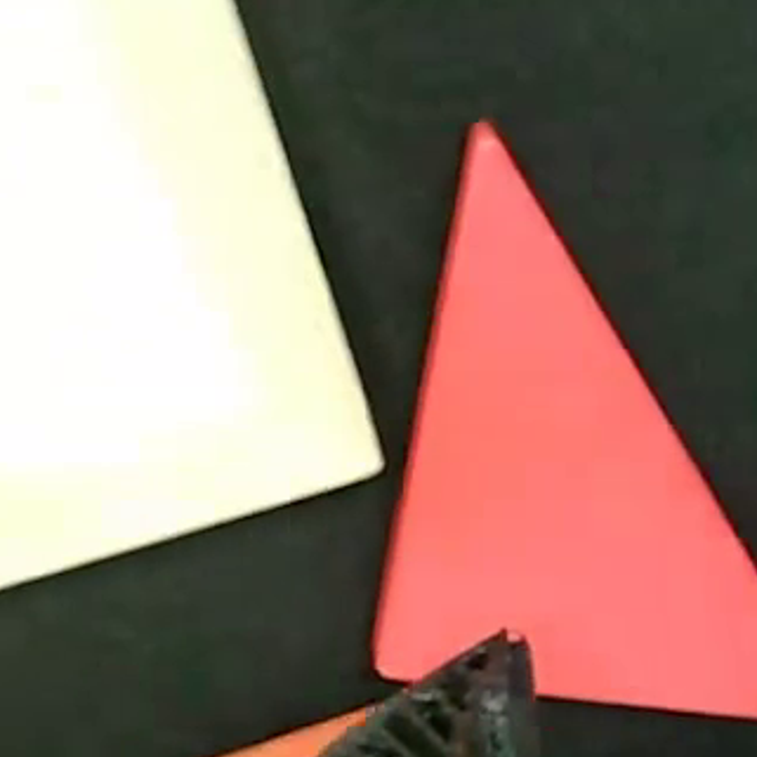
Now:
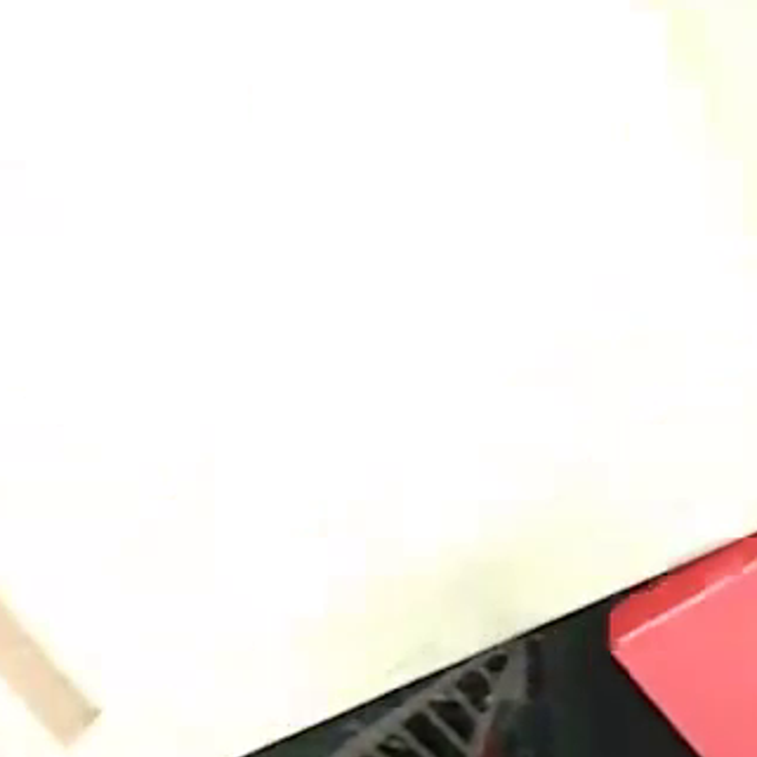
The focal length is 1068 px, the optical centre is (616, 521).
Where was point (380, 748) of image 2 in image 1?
on the gripper
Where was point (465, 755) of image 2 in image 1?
on the gripper
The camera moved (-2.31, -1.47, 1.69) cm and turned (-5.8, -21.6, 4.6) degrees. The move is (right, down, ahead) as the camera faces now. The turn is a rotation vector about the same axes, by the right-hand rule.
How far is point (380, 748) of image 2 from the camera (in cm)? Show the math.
Match in image 1: it moves with the camera, so can't triangulate
Depth by eye ≈ 10.8 cm
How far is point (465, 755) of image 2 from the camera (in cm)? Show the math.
Match in image 1: it moves with the camera, so can't triangulate
Depth by eye ≈ 10.8 cm
